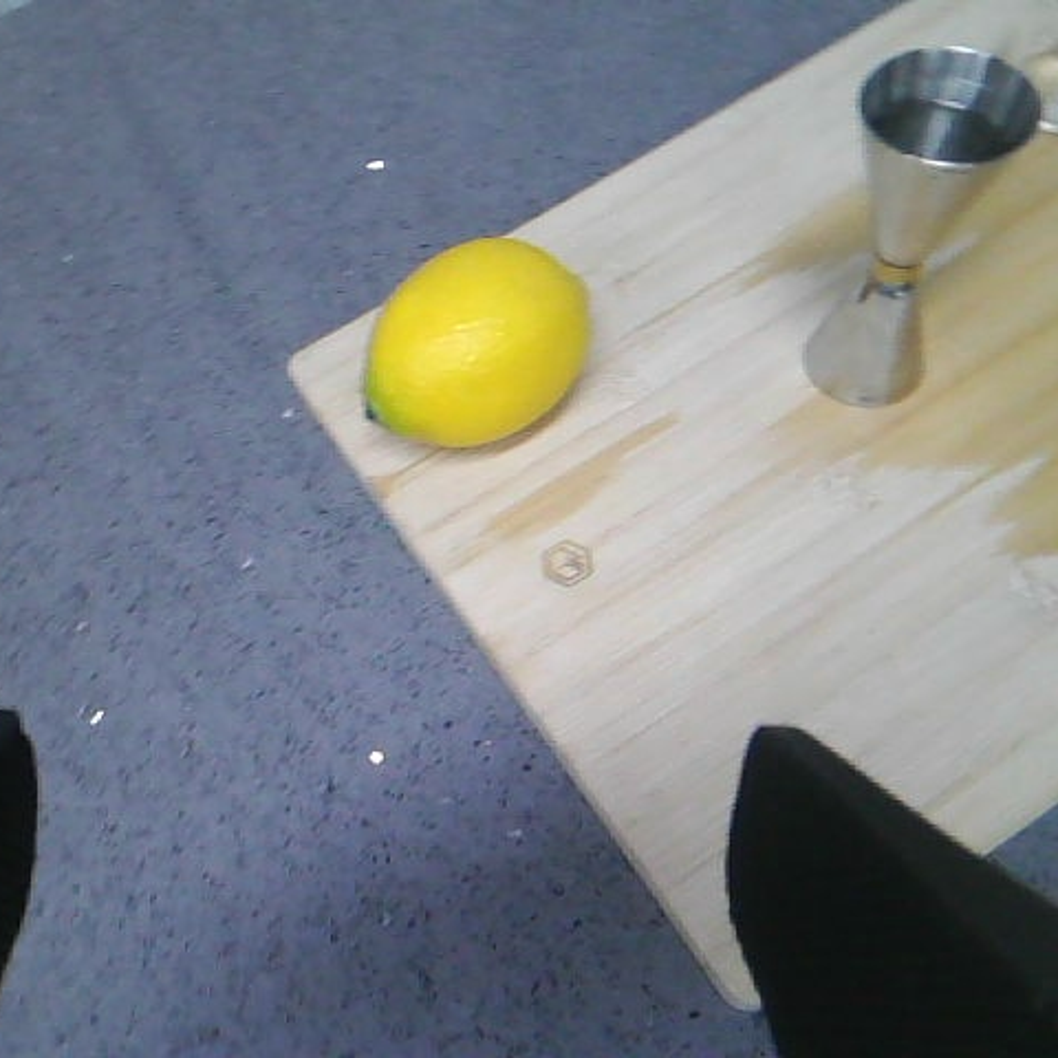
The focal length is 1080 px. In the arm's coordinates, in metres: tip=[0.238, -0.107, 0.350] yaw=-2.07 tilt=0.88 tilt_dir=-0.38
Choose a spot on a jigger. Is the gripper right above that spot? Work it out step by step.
Jigger: at (946, 111)
Going straight down, the gripper lands at: (477, 997)
Gap right in the image ≈ 0.143 m
Gap up in the image ≈ 0.218 m
Image right, in the arm's axes = (cos(yaw), sin(yaw)) = (cos(-2.07), sin(-2.07)) = (-0.479, -0.878)
Image up, in the arm's axes = (-sin(yaw), cos(yaw)) = (0.878, -0.479)
Move = gap right * image right + gap up * image up = 0.143 * (-0.479, -0.878) + 0.218 * (0.878, -0.479) = (0.123, -0.230) m
Goal = tip + move = (0.238, -0.107) + (0.123, -0.230) = (0.361, -0.337) m
Length of the move = sqrt(0.123^2 + (-0.230)^2) = 0.261 m
Lined up (within 0.02 m)? 0.261 >= 0.02, so no
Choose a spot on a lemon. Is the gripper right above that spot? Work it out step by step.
Lemon: at (481, 340)
Going straight down, the gripper lands at: (477, 997)
Gap right in the image ≈ 0.010 m
Gap up in the image ≈ 0.187 m
Image right, in the arm's axes = (cos(yaw), sin(yaw)) = (cos(-2.07), sin(-2.07)) = (-0.479, -0.878)
Image up, in the arm's axes = (-sin(yaw), cos(yaw)) = (0.878, -0.479)
Move = gap right * image right + gap up * image up = 0.010 * (-0.479, -0.878) + 0.187 * (0.878, -0.479) = (0.159, -0.098) m
Goal = tip + move = (0.238, -0.107) + (0.159, -0.098) = (0.397, -0.205) m
Length of the move = sqrt(0.159^2 + (-0.098)^2) = 0.187 m
Lined up (within 0.02 m)? 0.187 >= 0.02, so no
